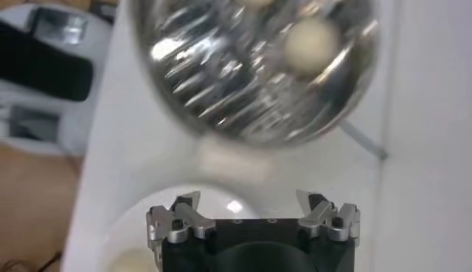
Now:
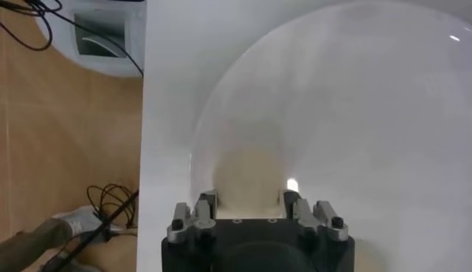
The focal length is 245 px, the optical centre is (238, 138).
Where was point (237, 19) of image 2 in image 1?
[134, 180]
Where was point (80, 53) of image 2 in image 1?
[10, 137]
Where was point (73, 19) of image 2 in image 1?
[9, 108]
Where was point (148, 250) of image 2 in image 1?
out of view
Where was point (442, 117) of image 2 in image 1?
hidden
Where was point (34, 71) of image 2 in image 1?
out of view
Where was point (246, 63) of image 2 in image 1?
[135, 209]
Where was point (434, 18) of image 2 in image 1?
[225, 193]
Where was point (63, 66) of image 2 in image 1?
out of view
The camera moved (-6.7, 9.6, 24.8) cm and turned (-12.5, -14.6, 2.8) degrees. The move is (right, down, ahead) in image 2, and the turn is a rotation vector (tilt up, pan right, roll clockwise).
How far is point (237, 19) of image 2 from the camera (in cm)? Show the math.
In image 1: (134, 180)
Lens distortion: small
With the camera's turn undone = (134, 180) rotated by (12.5, 14.6, -2.8) degrees = (204, 128)
Parallax in y = 128 − 19 = 109 px
Pixels from centre = 128 − 138 = -10 px
Depth = (focal length × move down − pixels from centre × move ahead) ÷ parallax = (245 × 9.6 − (-10) × 24.8) ÷ 109 = (2352 − (-248)) ÷ 109 = 2600 ÷ 109 = 23.9 cm
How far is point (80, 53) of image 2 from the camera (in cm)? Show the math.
In image 1: (10, 137)
Lens distortion: small
With the camera's turn undone = (10, 137) rotated by (12.5, 14.6, -2.8) degrees = (102, 95)
Parallax in y = 95 − 53 = 42 px
Pixels from centre = 95 − 138 = -43 px
Depth = (focal length × move down − pixels from centre × move ahead) ÷ parallax = (245 × 9.6 − (-43) × 24.8) ÷ 42 = (2352 − (-1066.4)) ÷ 42 = 3418.4 ÷ 42 = 81.4 cm
